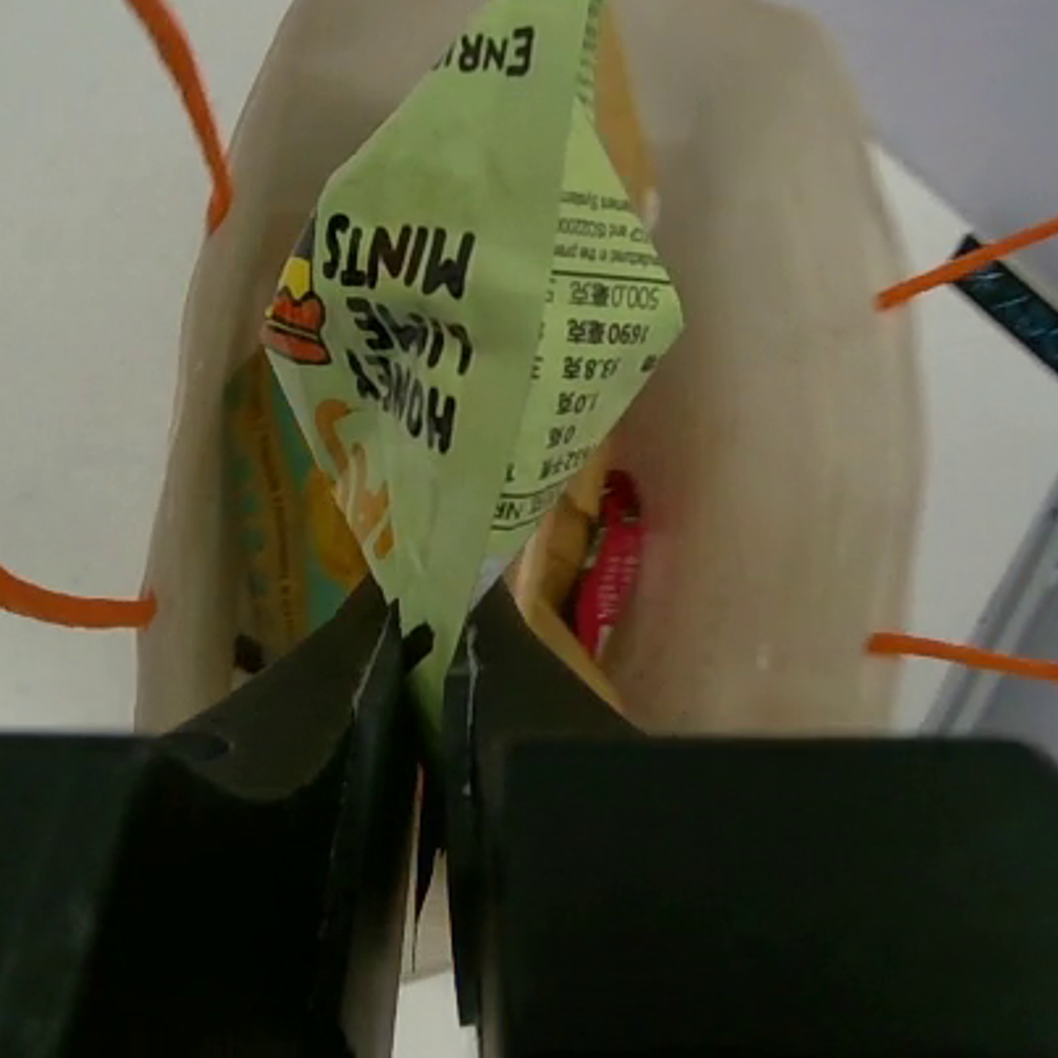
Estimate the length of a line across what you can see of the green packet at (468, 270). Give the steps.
True span ≈ 3.8 cm
Edge pixels: (329, 184), (644, 378)
Span in the image = √((644 - 329)² + (378 - 184)²) = 370 px
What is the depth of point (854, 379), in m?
0.25
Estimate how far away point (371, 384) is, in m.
0.11
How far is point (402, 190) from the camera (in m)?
0.10
